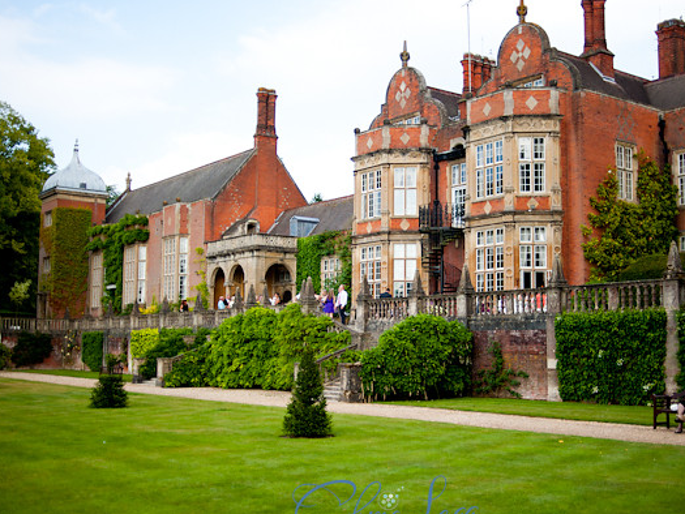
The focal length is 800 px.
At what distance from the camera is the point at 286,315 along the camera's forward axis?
2906cm

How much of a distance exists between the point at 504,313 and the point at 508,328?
0.48 meters

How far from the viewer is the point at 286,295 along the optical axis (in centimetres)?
4412

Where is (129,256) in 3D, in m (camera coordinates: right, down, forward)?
(-14.79, -0.04, 56.55)

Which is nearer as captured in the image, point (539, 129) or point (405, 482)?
point (405, 482)

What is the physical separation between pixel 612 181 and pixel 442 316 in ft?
30.6

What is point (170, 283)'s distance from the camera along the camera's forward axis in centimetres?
5140

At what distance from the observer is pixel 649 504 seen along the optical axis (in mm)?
8693

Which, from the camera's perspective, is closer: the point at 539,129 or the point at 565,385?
the point at 565,385

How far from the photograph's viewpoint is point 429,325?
956 inches

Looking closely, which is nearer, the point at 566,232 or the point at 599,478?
the point at 599,478

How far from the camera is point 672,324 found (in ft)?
64.8

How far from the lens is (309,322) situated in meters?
28.4

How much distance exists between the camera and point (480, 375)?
984 inches

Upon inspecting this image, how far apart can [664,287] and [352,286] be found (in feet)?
61.1

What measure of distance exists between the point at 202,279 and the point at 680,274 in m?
33.8

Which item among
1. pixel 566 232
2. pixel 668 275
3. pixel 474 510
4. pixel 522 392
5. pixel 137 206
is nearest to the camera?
pixel 474 510

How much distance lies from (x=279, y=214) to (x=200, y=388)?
22412 millimetres

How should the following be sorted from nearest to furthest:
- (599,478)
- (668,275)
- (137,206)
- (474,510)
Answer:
(474,510)
(599,478)
(668,275)
(137,206)

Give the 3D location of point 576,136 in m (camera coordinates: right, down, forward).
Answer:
(8.75, -4.53, 29.57)

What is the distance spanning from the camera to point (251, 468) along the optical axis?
35.7ft

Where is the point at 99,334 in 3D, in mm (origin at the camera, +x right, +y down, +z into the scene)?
(-14286, 4581, 47930)

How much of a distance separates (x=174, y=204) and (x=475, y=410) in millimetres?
36385
